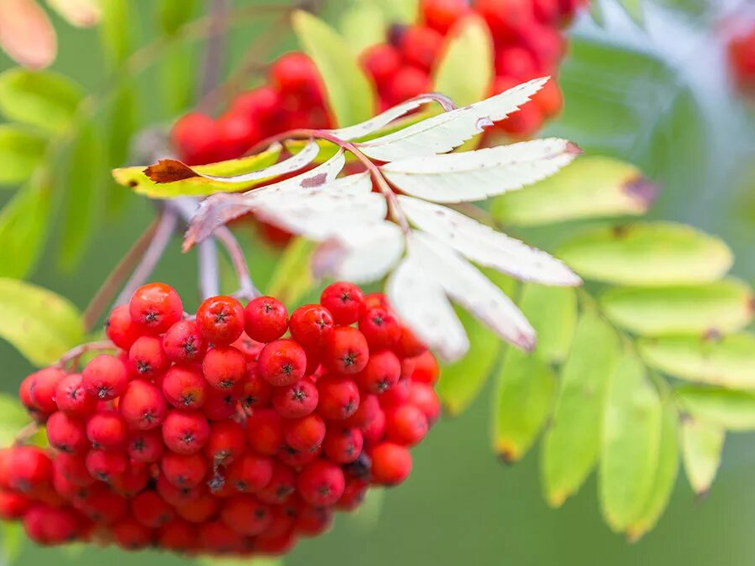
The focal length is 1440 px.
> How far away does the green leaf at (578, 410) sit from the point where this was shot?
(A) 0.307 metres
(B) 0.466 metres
A
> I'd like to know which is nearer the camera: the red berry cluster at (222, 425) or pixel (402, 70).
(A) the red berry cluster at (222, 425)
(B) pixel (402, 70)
A
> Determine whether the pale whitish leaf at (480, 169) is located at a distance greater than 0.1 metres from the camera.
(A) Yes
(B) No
A
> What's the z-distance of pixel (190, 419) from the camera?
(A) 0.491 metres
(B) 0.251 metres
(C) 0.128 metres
B
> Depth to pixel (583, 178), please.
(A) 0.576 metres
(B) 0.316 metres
B
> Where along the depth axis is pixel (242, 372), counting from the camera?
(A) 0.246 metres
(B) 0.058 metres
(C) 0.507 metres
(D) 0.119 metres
A
